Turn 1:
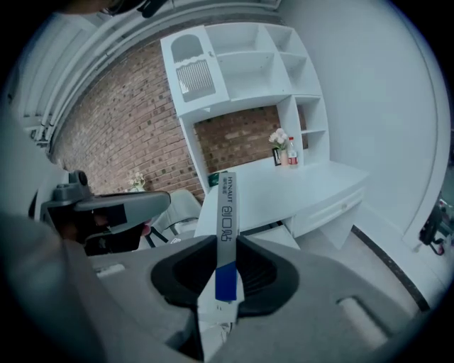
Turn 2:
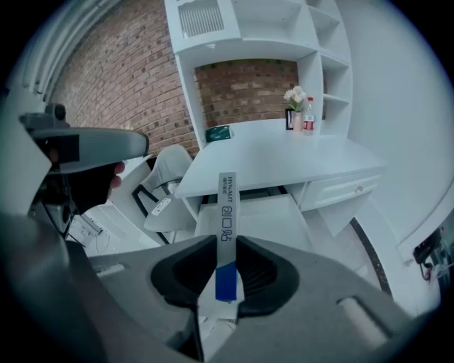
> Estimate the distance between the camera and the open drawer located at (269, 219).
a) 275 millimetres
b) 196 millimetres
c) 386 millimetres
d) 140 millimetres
c) 386 millimetres
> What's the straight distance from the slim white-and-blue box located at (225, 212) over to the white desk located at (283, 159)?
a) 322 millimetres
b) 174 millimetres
a) 322 millimetres
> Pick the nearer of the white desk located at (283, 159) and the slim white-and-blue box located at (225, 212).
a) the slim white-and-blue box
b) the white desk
a) the slim white-and-blue box
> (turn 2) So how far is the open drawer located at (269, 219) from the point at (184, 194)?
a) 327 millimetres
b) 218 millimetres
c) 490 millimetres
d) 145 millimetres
a) 327 millimetres
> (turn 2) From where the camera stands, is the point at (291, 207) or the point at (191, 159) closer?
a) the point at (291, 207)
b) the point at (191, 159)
a) the point at (291, 207)
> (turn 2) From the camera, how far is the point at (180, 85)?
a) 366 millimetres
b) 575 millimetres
b) 575 millimetres
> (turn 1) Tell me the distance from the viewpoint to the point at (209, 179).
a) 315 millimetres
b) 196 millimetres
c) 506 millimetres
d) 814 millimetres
d) 814 millimetres
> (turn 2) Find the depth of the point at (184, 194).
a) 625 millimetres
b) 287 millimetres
b) 287 millimetres
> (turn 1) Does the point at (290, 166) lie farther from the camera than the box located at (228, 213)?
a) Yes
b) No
a) Yes
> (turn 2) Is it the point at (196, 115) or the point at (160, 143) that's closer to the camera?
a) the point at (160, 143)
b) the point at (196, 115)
b) the point at (196, 115)
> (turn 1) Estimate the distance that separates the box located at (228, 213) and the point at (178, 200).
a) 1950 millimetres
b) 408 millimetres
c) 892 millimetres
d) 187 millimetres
c) 892 millimetres
